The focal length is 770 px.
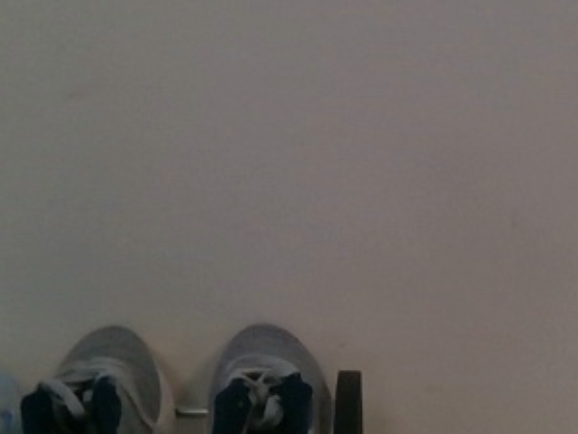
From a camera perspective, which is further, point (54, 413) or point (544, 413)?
point (544, 413)

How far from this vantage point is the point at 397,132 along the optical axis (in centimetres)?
52.8

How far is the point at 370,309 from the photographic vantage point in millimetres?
589

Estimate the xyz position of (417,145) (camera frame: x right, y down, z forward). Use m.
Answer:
(0.089, -0.049, 0.532)

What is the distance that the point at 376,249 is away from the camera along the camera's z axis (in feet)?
1.86

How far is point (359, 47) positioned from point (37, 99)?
212 mm

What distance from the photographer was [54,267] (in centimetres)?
58.0

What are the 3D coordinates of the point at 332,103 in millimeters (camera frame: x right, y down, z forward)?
(30, -75, 521)

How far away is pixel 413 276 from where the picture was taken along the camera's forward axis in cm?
57.6

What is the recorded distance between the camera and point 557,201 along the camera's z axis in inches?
21.50

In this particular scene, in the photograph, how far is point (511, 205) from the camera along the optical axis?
1.800ft

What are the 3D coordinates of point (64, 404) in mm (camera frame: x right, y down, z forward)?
(-140, 118, 488)

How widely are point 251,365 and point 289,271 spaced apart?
0.08 m

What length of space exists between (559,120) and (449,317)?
171 millimetres

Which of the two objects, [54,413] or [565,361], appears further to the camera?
[565,361]

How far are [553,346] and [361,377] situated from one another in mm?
159

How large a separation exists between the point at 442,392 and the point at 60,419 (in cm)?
30.3

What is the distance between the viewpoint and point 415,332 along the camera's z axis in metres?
0.60

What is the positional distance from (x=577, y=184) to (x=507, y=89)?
0.09 metres

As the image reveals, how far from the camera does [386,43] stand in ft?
1.65
